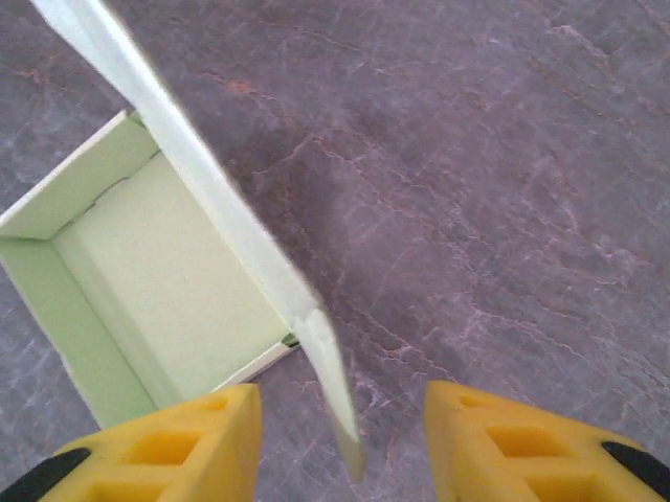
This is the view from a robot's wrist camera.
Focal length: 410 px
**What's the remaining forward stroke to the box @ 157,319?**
Roughly 13.5 centimeters.

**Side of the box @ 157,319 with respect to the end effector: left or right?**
Easy: left.

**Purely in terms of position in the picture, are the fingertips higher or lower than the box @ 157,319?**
The fingertips are lower in the picture.

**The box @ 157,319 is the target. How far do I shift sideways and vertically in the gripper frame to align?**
It's 11.1 centimeters left and 7.6 centimeters down.

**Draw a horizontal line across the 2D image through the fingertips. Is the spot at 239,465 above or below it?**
The spot at 239,465 appears below the fingertips in the 2D image.

